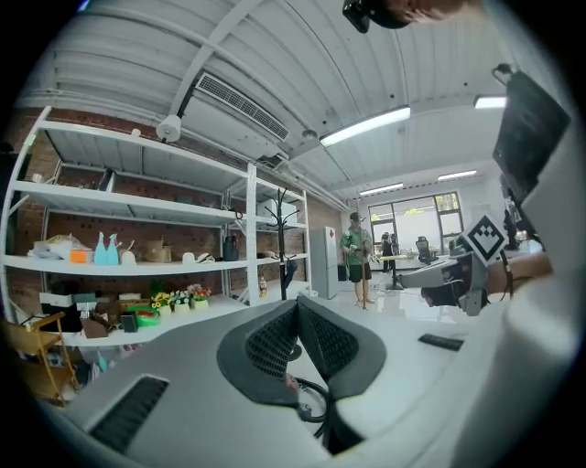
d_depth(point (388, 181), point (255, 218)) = 2.41 m.
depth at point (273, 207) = 1.61 m.
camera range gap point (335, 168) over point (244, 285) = 1.23 m.
